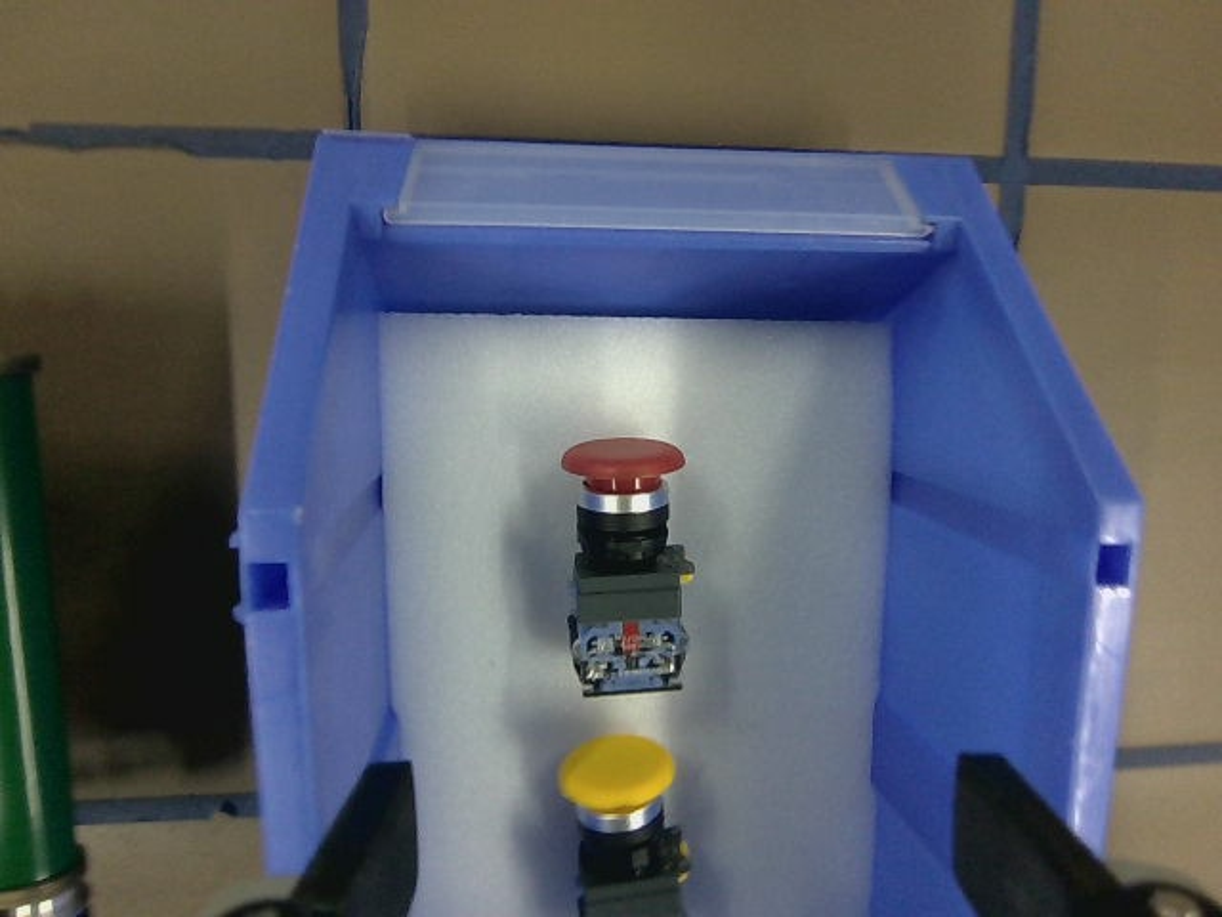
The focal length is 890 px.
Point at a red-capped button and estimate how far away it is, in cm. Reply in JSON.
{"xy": [625, 463], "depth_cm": 26.5}
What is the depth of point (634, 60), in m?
0.31
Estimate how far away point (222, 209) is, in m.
0.30
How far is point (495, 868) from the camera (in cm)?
31.6
